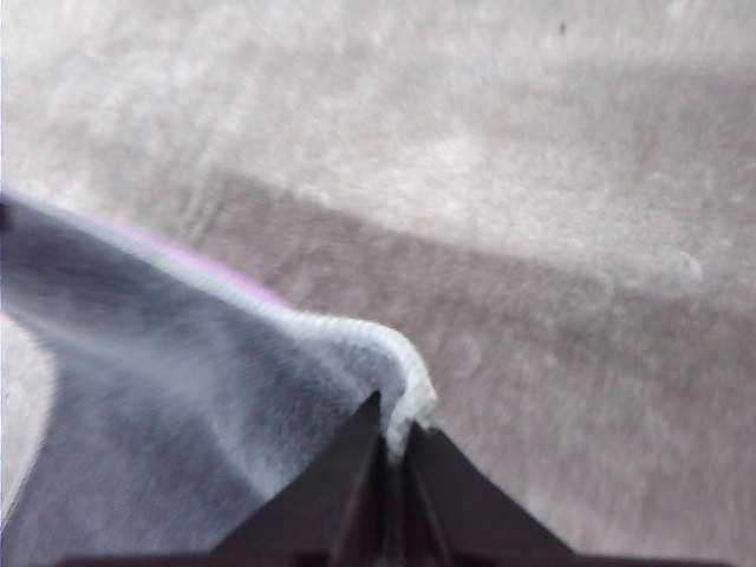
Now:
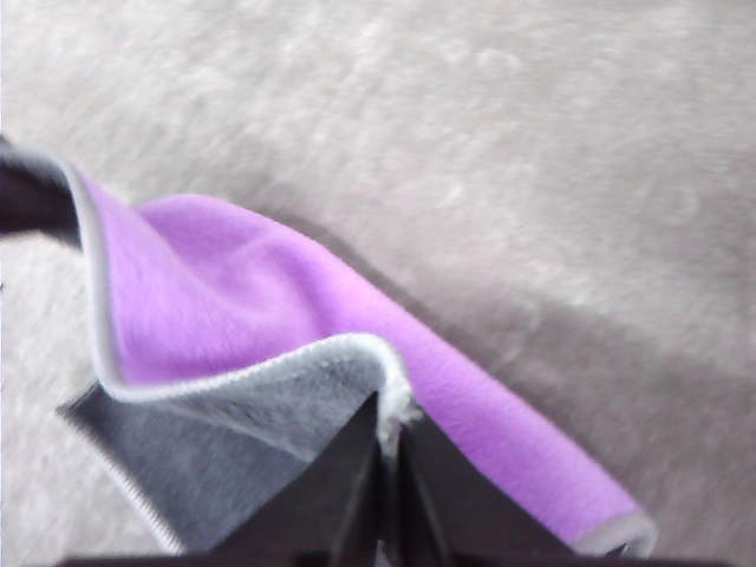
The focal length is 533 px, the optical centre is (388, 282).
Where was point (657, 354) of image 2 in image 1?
hidden
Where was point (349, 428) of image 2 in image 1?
on the gripper
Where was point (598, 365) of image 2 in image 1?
hidden
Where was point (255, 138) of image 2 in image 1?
hidden
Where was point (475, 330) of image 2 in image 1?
hidden
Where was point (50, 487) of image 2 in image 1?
out of view
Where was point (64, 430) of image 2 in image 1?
out of view
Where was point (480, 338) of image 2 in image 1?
hidden
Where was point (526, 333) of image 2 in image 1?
hidden
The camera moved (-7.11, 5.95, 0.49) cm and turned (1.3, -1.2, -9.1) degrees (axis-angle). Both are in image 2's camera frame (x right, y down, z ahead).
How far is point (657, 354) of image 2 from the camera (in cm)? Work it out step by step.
Same point in image 1: hidden, so can't triangulate
Depth by eye ≈ 16.5 cm
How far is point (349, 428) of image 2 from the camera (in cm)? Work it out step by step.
Same point in image 1: it moves with the camera, so can't triangulate
Depth by eye ≈ 10.5 cm
